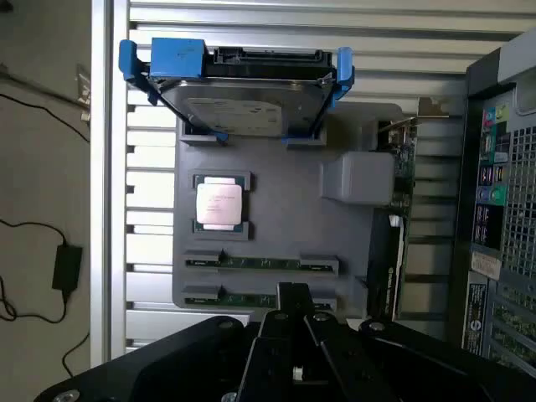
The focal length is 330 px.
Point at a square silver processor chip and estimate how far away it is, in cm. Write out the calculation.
Location: (219, 201)
Opposite edges: (196, 206), (241, 206)
Span in the image = 241 - 196 = 45 px
Real span ~ 4.3 cm
Distance = focal length * real span / span in the image = 330 * 4.3 / 45 = 31.5 cm
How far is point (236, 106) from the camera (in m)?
0.21
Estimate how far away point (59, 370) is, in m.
1.41
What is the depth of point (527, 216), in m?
0.24
